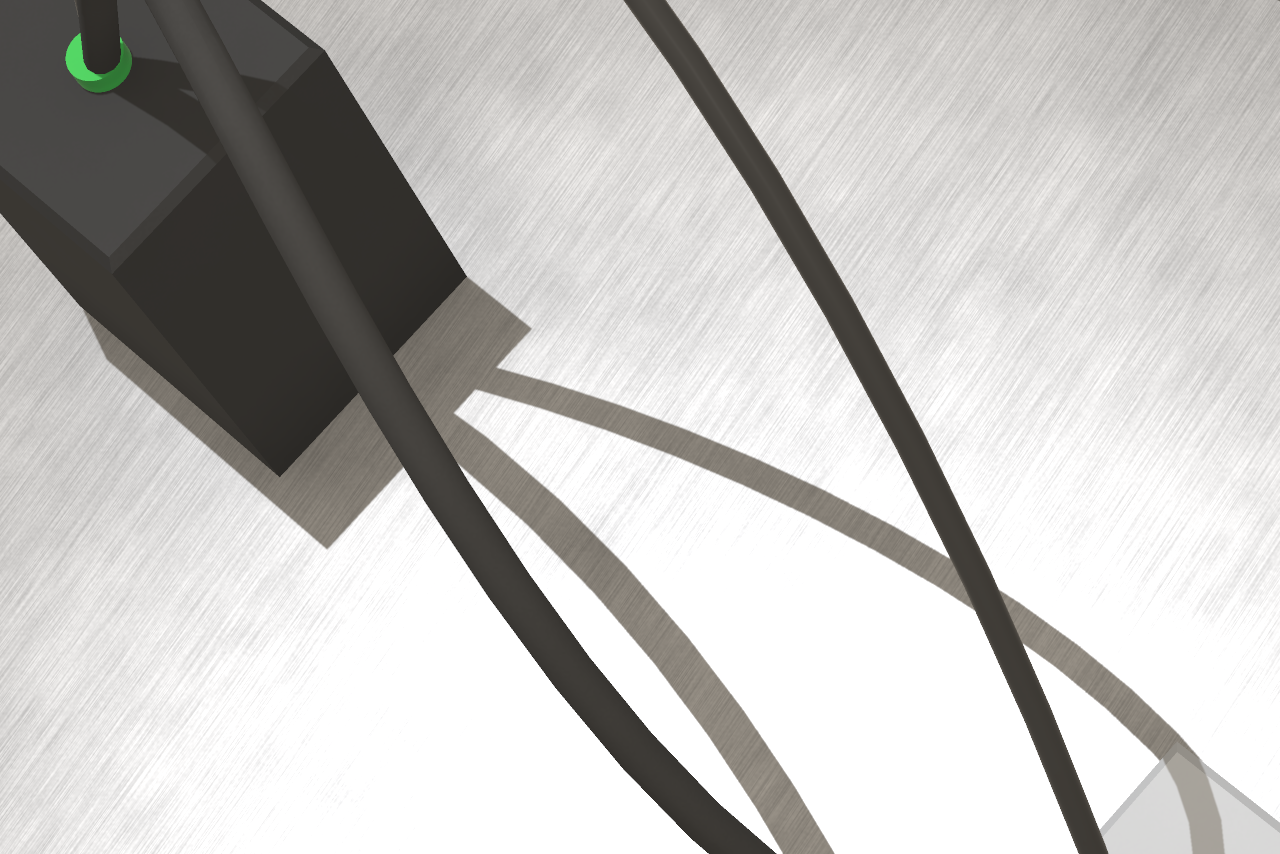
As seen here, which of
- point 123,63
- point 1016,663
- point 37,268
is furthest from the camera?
point 37,268

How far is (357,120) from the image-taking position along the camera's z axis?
813 mm

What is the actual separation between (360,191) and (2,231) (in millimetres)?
129

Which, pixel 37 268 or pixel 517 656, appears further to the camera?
pixel 37 268

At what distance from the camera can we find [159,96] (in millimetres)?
790

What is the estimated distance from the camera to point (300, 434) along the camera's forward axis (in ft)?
2.868

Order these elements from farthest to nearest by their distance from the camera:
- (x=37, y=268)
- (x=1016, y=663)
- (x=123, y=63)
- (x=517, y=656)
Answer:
(x=37, y=268) > (x=517, y=656) > (x=123, y=63) > (x=1016, y=663)

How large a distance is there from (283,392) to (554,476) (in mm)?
63

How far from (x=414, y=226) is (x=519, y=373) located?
0.145ft

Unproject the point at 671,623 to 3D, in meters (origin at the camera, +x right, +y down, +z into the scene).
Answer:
(0.007, 0.043, 0.847)

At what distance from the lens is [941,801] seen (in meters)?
0.818

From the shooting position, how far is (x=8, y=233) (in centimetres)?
92.1

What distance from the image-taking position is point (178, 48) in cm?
60.6

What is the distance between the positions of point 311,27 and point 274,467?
11.5cm

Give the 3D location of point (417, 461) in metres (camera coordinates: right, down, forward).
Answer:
(-0.035, 0.005, 0.608)

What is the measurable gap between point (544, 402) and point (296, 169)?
0.096m

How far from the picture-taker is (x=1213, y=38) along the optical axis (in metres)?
0.871

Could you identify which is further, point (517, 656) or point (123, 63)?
point (517, 656)

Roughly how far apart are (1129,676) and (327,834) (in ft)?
0.577

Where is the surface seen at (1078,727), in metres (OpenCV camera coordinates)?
(0.092, 0.063, 0.817)

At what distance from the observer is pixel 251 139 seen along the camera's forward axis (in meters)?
0.599

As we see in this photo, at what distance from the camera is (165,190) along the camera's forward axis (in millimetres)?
781

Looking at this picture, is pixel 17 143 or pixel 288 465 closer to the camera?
pixel 17 143
